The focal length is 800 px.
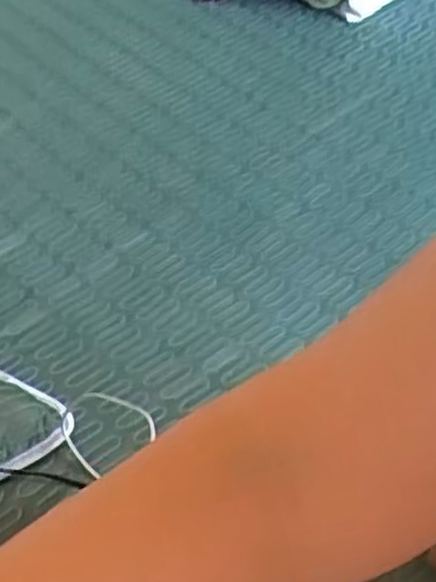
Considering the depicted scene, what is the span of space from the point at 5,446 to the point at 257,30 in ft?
3.169

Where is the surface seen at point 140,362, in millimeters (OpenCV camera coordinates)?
(-92, 86, 938)

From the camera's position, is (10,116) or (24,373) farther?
(10,116)

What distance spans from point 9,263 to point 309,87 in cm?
62.9

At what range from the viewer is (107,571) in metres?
0.271

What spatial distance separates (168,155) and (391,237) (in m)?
0.372

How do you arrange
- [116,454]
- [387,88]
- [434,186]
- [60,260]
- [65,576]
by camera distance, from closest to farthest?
[65,576]
[116,454]
[60,260]
[434,186]
[387,88]

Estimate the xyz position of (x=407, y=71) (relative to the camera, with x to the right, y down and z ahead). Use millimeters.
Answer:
(330, -375, 1478)

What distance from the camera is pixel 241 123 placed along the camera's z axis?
134.6 cm

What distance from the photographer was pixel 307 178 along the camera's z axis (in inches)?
49.15

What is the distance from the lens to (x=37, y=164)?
4.058 feet

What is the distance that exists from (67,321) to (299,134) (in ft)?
1.772

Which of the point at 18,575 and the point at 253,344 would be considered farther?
the point at 253,344

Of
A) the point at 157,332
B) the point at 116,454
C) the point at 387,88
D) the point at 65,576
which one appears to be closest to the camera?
the point at 65,576

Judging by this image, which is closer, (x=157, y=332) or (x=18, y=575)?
(x=18, y=575)

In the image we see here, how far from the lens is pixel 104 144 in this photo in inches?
51.60

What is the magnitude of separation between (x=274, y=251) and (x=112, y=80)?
510 millimetres

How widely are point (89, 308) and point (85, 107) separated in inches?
19.09

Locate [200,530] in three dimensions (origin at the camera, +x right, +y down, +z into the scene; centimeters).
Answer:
(-0.6, 8.6, 27.7)

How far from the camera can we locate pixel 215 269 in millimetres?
1078

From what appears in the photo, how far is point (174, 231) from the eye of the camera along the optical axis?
1.128m

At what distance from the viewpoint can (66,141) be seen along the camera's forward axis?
4.253 feet

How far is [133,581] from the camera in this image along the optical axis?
272 mm
